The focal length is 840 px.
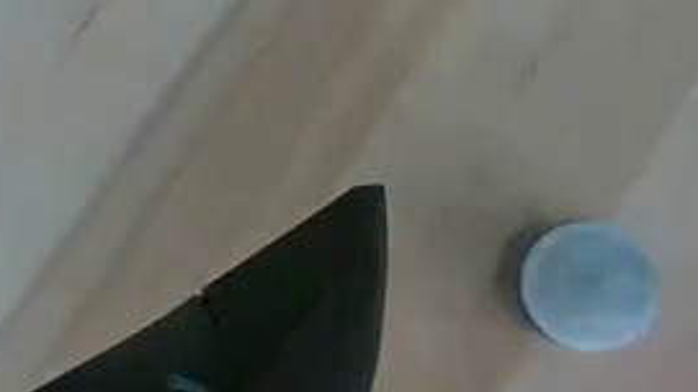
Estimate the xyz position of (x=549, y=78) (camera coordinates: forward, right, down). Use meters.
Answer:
(0.149, 0.037, -0.021)

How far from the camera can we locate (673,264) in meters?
0.147

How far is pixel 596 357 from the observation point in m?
0.147

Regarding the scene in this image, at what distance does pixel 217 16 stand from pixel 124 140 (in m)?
0.027

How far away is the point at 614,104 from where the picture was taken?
14.8cm

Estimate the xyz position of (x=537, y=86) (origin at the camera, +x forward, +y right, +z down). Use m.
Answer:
(0.149, 0.034, -0.020)

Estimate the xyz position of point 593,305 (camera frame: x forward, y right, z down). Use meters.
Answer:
(0.131, 0.039, 0.017)

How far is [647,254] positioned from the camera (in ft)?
0.482

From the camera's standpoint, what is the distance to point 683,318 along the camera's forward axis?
0.480 ft

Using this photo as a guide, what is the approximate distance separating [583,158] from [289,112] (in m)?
0.053

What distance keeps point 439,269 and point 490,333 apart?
0.047 feet

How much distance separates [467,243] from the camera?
14.9 centimetres

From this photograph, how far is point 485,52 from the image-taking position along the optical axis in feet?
0.492

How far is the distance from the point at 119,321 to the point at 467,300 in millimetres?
59

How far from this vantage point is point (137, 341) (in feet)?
0.234

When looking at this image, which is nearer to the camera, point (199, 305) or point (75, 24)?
point (199, 305)

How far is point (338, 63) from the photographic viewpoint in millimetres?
152

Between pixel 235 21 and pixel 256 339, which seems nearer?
pixel 256 339

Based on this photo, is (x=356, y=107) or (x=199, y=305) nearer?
(x=199, y=305)

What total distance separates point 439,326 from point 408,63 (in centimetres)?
4.7
